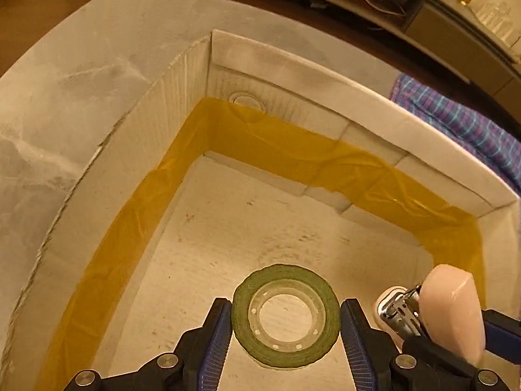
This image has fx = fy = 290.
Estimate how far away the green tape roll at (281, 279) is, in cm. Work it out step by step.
Real span ≈ 4.3 cm
Opposite edges: (285, 264), (285, 368)
Span in pixels = 368 − 264 = 104 px
Depth = focal length × real span / span in pixels = 290 × 4.3 / 104 = 12.0 cm
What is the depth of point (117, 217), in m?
0.123
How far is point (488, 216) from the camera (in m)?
0.181
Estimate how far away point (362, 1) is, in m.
1.018
